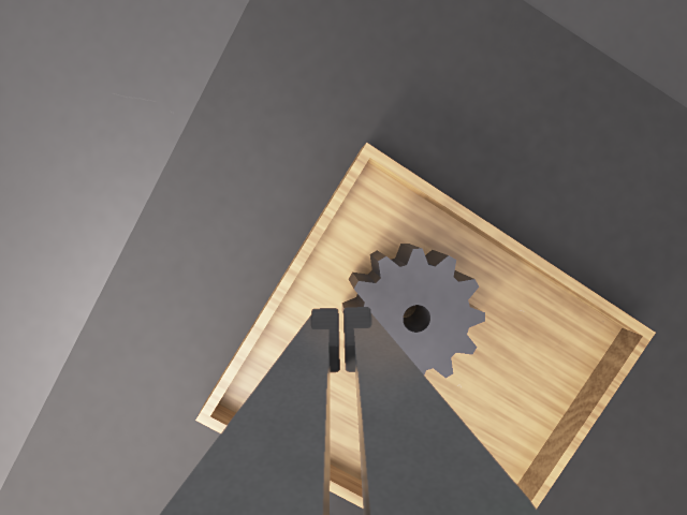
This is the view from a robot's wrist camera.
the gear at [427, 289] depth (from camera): 15.4 centimeters
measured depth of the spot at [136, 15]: 15.8 centimeters
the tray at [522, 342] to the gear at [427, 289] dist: 5.6 centimeters
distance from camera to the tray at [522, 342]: 18.1 centimeters
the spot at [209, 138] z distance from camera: 16.5 centimeters
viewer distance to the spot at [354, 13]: 16.4 centimeters
